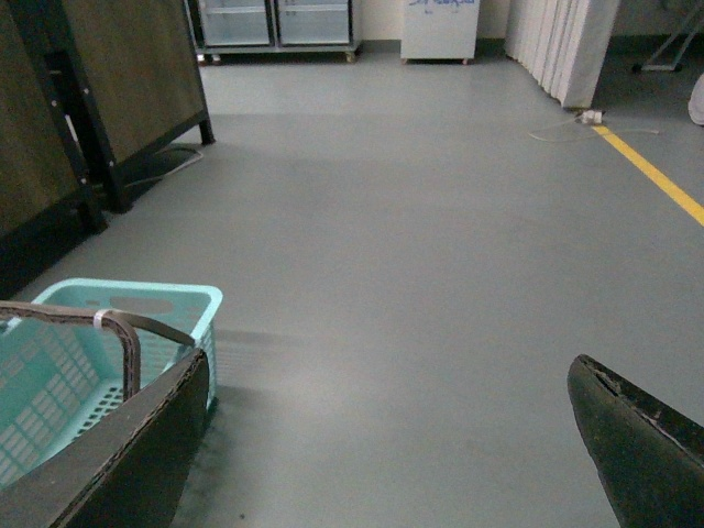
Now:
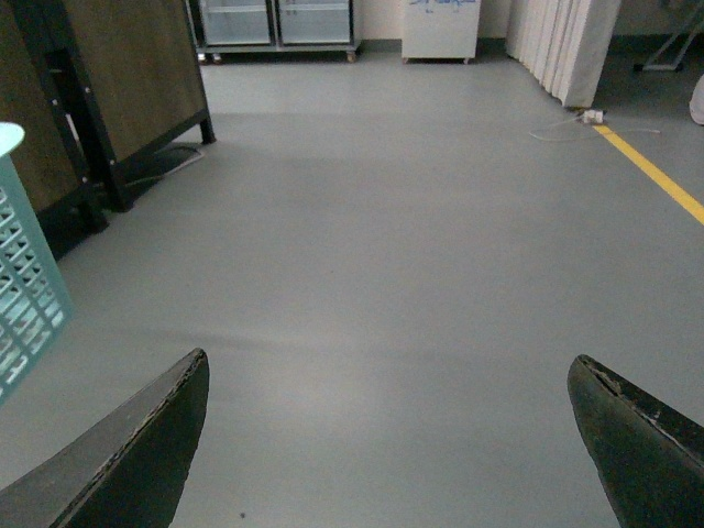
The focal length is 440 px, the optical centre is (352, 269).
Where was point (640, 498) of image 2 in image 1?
on the gripper
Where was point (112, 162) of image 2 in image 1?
[112, 163]
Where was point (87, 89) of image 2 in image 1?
[86, 90]
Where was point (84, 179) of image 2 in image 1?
[83, 181]
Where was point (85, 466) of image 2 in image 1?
on the gripper
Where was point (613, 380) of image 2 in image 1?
on the gripper
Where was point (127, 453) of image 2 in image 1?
on the gripper
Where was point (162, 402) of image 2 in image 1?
on the gripper
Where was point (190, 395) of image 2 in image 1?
on the gripper
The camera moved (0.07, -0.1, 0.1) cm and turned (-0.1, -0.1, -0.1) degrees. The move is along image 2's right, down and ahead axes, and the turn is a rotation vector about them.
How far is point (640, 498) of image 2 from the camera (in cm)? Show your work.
Match in image 1: it moves with the camera, so can't triangulate
Depth by eye ≈ 7.8 cm
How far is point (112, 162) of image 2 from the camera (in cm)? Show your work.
Match in image 1: (112, 163)
Lens distortion: small
Without the rotation = (112, 163) rotated by (0.1, 0.1, 0.1) degrees = (113, 162)
Shift in x = 113 − 112 = 1 px, too small to triangulate
Depth by eye ≈ 121.9 cm
